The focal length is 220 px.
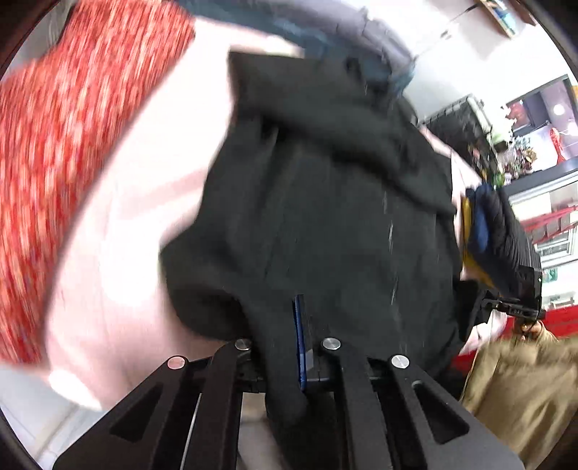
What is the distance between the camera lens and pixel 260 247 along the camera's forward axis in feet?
0.741

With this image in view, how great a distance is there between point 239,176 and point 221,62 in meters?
0.250

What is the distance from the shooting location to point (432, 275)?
346 millimetres

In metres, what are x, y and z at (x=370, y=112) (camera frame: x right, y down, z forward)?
(0.145, -0.231, 0.327)

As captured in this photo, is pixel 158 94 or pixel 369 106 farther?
pixel 369 106

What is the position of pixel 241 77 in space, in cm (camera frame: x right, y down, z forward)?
(-7.4, -25.4, 26.6)

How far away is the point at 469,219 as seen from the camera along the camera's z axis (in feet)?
1.601

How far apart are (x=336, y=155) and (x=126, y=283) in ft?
1.045

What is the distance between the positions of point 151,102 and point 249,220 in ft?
0.742

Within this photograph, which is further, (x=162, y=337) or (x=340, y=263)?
(x=340, y=263)

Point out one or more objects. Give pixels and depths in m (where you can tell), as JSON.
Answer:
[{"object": "red patterned cloth", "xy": [54, 152]}, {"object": "large black garment", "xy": [318, 203], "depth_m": 0.278}, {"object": "pink sheet", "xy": [119, 231], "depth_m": 0.178}]

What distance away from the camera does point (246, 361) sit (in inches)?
3.07

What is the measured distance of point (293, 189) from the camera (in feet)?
0.860

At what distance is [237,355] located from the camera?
7.4 cm

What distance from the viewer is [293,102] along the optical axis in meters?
0.258

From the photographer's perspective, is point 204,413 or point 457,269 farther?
point 457,269

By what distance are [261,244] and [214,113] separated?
19.1 centimetres

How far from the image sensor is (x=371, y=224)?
0.311m
